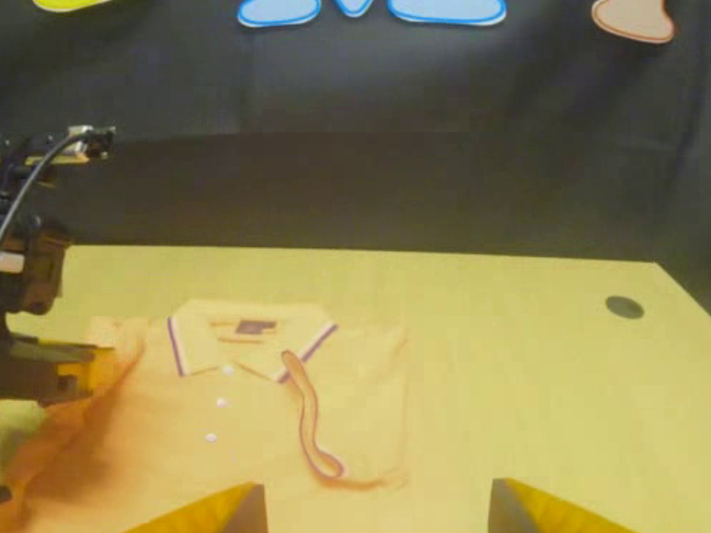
Of the surface at column 553, row 265 and the surface at column 356, row 296, which has the smaller depth?
A. the surface at column 356, row 296 B. the surface at column 553, row 265
A. the surface at column 356, row 296

I want to know how far the surface at column 678, row 223 is from the camera.
A. 53.2 inches B. 78.8 inches C. 24.3 inches D. 35.9 inches
C. 24.3 inches

Camera distance of the surface at column 154, row 157?
A. 12.7 inches B. 3.6 inches C. 6.7 inches D. 24.0 inches
D. 24.0 inches

